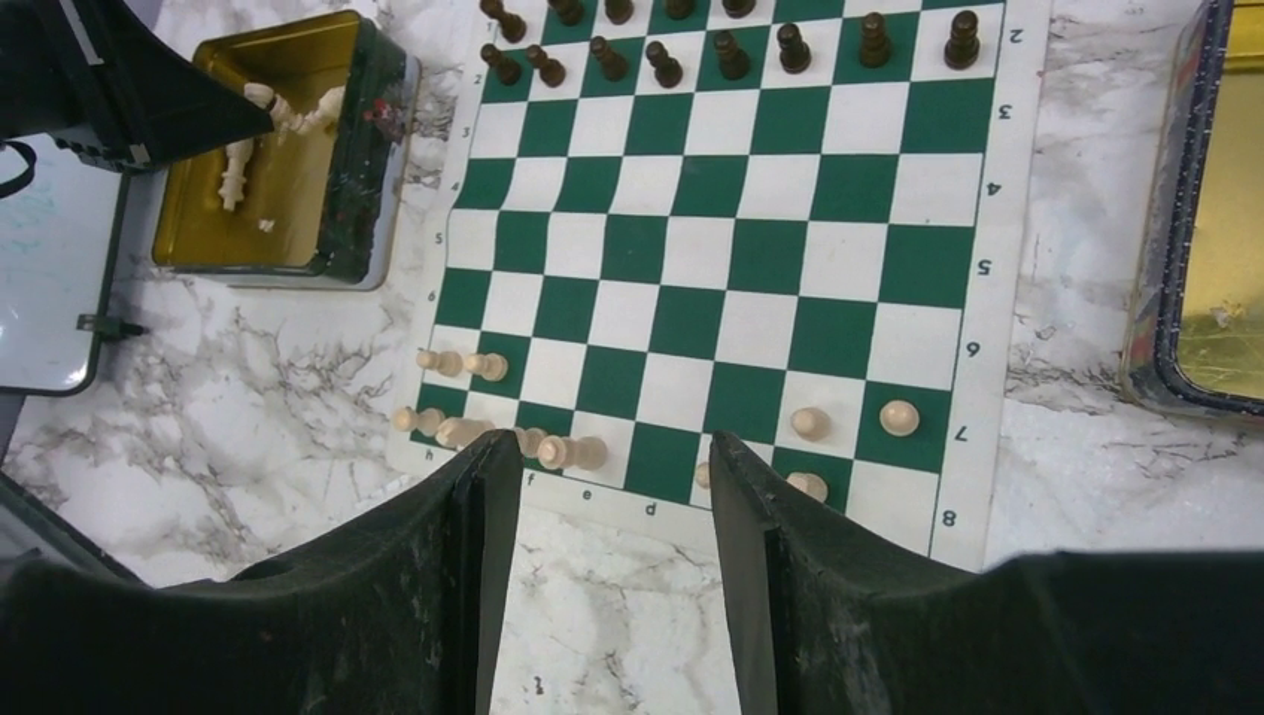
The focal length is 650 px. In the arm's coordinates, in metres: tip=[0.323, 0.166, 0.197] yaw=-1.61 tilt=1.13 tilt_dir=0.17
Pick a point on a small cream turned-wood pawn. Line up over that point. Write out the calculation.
Small cream turned-wood pawn: at (564, 453)
Where the gripper would land: (775, 474)
Gap right in the image ~ -0.097 m
Gap up in the image ~ 0.011 m
Image right, in the arm's axes = (cos(yaw), sin(yaw)) = (cos(-1.61), sin(-1.61)) = (-0.039, -0.999)
Image up, in the arm's axes = (-sin(yaw), cos(yaw)) = (0.999, -0.039)
Move = gap right * image right + gap up * image up = -0.097 * (-0.039, -0.999) + 0.011 * (0.999, -0.039) = (0.015, 0.096) m
New position = tip + move = (0.323, 0.166) + (0.015, 0.096) = (0.338, 0.262) m
Length of the move = sqrt(0.015**2 + 0.096**2) = 0.097 m
Lined up before the move (within 0.02 m)? 0.097 >= 0.02, so no
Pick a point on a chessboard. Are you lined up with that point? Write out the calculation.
Chessboard: at (717, 234)
Where the gripper would land: (775, 474)
Gap right in the image ~ -0.022 m
Gap up in the image ~ 0.123 m
Image right, in the arm's axes = (cos(yaw), sin(yaw)) = (cos(-1.61), sin(-1.61)) = (-0.039, -0.999)
Image up, in the arm's axes = (-sin(yaw), cos(yaw)) = (0.999, -0.039)
Move = gap right * image right + gap up * image up = -0.022 * (-0.039, -0.999) + 0.123 * (0.999, -0.039) = (0.124, 0.017) m
New position = tip + move = (0.323, 0.166) + (0.124, 0.017) = (0.447, 0.183) m
Length of the move = sqrt(0.124**2 + 0.017**2) = 0.125 m
Lined up (within 0.02 m)? 0.125 >= 0.02, so no
